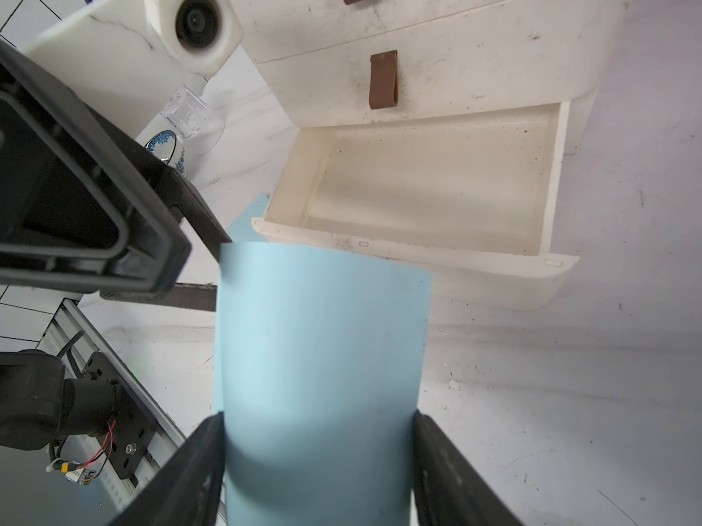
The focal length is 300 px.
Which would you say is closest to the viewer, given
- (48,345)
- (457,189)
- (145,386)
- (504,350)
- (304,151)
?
(504,350)

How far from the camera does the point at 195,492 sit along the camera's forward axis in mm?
67

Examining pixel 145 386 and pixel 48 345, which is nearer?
pixel 145 386

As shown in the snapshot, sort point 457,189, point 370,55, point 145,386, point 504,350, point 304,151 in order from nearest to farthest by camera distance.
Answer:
point 370,55 < point 504,350 < point 457,189 < point 304,151 < point 145,386

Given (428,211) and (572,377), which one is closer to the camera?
(572,377)

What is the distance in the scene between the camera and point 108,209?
0.074m

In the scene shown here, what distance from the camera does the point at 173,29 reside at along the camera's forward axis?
0.308 ft

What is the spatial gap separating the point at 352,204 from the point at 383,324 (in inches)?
11.01

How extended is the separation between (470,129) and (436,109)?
8.8 cm

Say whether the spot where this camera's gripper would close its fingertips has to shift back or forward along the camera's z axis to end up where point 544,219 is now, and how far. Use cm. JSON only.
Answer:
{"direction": "forward", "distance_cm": 10.9}

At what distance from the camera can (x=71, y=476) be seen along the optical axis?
340mm

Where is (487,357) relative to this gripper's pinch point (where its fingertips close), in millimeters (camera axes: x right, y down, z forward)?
(120, 21, 161)

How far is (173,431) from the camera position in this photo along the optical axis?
331mm

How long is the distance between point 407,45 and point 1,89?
0.220 meters

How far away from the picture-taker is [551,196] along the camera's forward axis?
20.7 cm

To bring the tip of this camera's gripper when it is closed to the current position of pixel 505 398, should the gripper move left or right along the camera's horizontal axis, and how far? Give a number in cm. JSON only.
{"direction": "right", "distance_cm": 12.7}

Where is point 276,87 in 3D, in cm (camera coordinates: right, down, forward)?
(-7.4, -16.0, 28.1)

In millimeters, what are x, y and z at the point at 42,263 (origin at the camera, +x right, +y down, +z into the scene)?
(-87, 0, 73)

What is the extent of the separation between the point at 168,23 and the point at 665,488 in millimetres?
336

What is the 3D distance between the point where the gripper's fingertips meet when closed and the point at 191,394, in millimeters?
327

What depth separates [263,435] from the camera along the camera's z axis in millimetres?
72

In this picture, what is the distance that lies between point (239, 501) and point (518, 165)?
1.051 ft

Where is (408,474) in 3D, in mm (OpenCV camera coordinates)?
(16, 57, 87)

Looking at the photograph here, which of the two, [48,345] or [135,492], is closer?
[135,492]

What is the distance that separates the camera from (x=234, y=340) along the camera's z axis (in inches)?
2.99

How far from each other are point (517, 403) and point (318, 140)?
313 millimetres

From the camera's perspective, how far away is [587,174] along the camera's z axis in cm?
28.1
